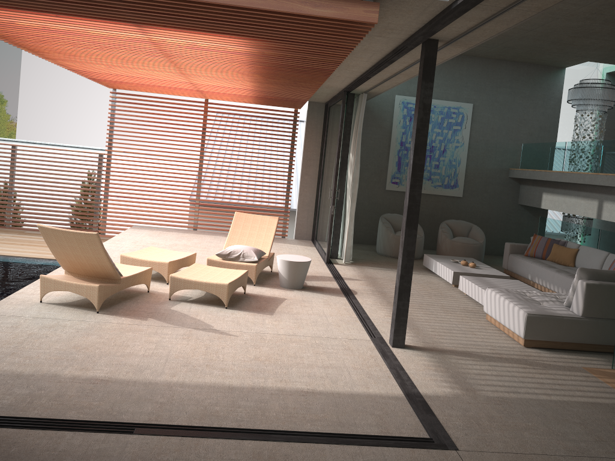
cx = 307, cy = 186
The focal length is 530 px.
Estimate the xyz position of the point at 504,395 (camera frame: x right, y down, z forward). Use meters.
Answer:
(1.57, 1.67, 4.23)

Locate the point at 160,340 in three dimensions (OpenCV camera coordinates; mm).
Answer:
(-1307, 1377, 4723)

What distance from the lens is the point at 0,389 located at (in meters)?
3.54

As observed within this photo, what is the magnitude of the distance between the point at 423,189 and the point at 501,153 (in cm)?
194

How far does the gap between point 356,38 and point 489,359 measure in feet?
10.6

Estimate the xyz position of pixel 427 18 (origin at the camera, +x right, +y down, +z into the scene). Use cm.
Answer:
(98, -136, 431)

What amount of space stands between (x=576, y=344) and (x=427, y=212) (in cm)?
620

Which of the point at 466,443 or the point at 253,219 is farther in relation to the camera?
the point at 253,219

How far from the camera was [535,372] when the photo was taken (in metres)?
4.81

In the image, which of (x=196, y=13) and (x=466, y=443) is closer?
(x=466, y=443)

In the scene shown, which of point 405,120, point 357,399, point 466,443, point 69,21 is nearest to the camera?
point 466,443

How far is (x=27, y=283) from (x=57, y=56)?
3095mm

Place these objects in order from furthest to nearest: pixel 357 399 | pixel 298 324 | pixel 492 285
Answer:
pixel 492 285, pixel 298 324, pixel 357 399

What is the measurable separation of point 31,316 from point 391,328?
3435mm

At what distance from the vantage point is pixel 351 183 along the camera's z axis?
917cm

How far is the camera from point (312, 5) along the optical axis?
3838 mm

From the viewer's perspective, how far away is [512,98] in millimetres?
11669

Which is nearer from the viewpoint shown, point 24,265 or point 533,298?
point 533,298

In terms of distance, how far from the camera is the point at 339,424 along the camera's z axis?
11.6 ft

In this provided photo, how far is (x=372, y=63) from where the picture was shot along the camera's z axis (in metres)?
6.46

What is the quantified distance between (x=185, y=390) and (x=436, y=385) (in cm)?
199

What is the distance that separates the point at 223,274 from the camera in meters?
6.35

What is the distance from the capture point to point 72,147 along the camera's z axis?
19.3m
